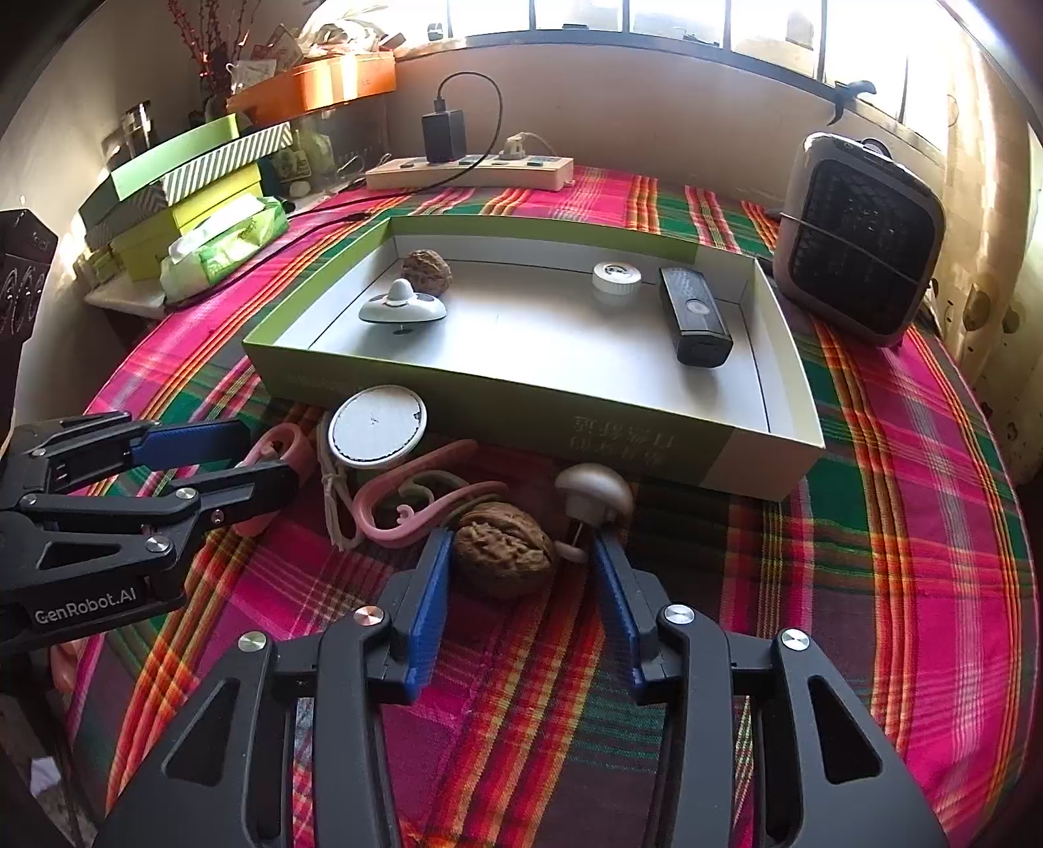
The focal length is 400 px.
### Benchmarked against the walnut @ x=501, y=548, is the power strip farther or closer from the viewer's standpoint?
farther

### Is the walnut too wide for the fingers, given they open to 15mm?
Yes.

### If the gripper picked up the box @ x=530, y=363, would it bring it closer to the camera or farther from the camera to place it at the walnut?
closer

